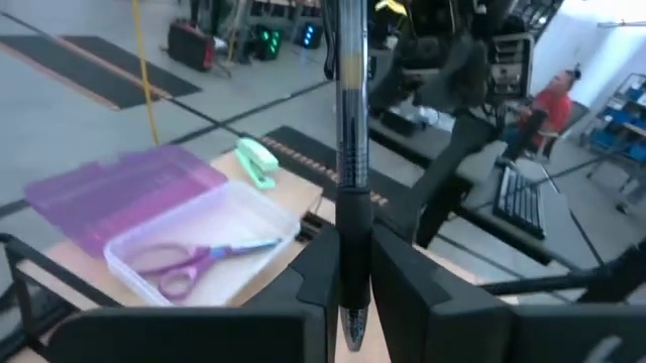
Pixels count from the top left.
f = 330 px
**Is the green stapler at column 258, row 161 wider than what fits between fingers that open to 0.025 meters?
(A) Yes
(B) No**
A

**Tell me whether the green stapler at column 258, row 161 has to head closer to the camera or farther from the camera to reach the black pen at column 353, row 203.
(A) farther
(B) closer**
B

